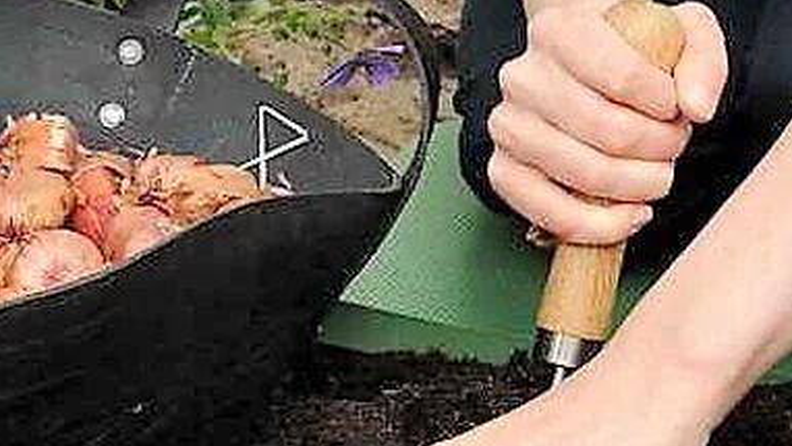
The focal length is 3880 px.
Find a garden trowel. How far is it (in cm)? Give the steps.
Pixel: (598, 266)
Endpoints: (556, 386), (656, 5)
Apparent span = sqrt((656 - 556)^2 + (386 - 5)^2) = 394 px
True span ≈ 15.7 cm
Distance from the camera = focal length * true span / apparent span = 3880 * 15.7 / 394 = 154.6 cm
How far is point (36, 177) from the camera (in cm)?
161.3
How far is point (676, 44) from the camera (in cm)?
151.4
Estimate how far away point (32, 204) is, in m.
1.599
